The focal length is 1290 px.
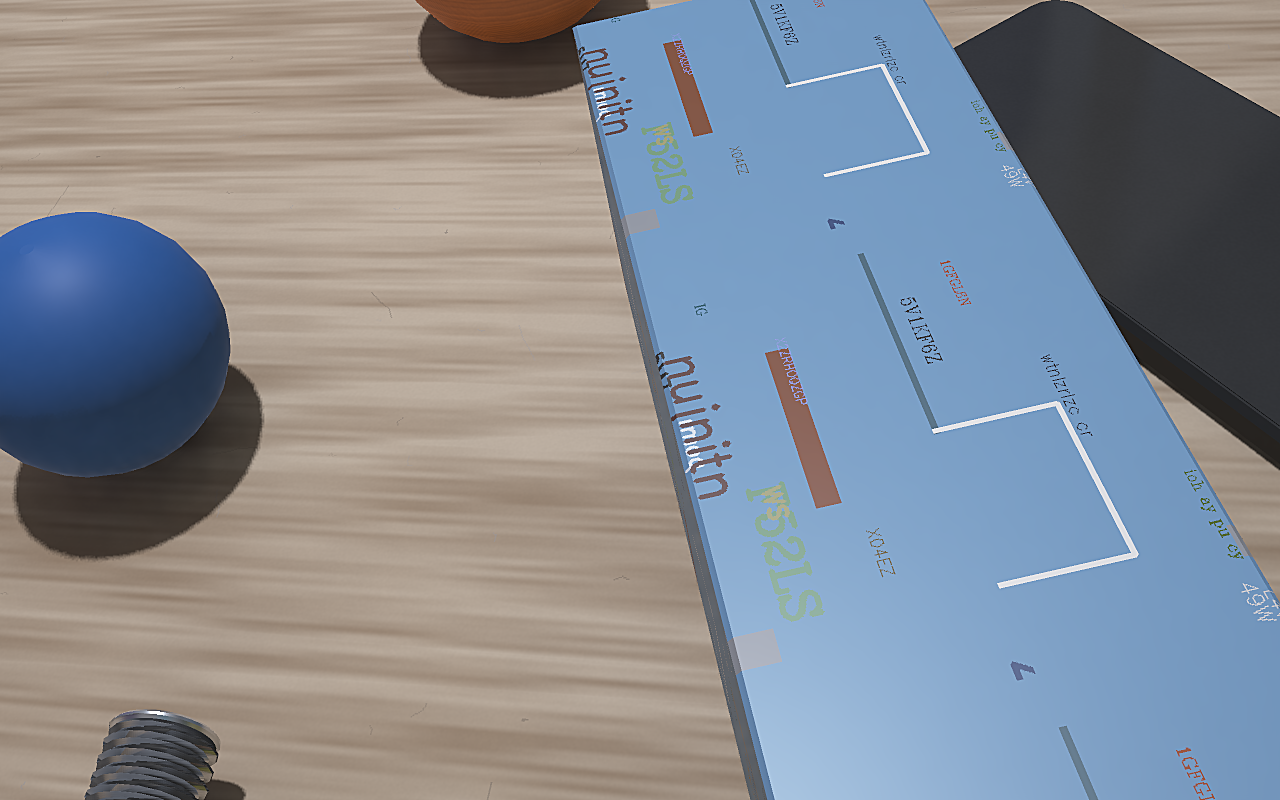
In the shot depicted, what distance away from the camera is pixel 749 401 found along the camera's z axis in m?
0.186

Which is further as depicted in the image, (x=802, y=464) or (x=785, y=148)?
(x=785, y=148)

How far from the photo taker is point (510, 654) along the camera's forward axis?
0.249 metres

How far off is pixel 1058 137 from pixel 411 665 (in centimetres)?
19.3

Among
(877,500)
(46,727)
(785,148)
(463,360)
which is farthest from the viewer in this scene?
(463,360)

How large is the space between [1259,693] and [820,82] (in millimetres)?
128

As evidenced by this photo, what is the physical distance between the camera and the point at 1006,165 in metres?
0.210

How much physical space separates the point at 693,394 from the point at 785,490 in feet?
0.072

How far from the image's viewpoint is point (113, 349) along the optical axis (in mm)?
254

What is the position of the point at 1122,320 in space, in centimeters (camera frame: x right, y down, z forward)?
(10.1, -1.7, 27.2)

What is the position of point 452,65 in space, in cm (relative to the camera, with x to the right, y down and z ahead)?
(-5.5, -9.7, 37.7)

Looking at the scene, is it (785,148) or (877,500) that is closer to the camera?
(877,500)

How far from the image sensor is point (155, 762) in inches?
8.59

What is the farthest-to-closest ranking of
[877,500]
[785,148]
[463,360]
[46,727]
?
1. [463,360]
2. [46,727]
3. [785,148]
4. [877,500]

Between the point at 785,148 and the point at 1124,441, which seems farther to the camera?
the point at 785,148

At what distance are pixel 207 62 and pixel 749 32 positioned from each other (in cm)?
21.8

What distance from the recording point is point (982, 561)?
0.164 meters

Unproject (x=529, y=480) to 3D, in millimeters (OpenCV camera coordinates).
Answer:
(-24, 17, 275)

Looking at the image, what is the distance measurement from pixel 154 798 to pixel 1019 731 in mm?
144

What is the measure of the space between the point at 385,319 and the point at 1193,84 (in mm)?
205

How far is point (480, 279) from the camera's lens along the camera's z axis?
31.7 centimetres

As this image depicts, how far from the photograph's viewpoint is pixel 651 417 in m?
0.282

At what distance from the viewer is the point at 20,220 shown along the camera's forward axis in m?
0.357
